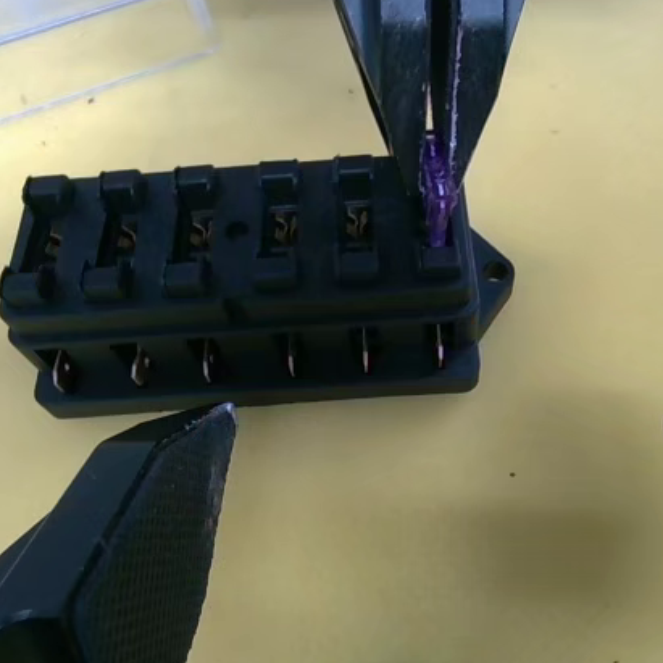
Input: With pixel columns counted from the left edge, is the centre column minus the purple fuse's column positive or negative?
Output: negative
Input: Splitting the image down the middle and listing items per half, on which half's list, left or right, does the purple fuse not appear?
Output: left
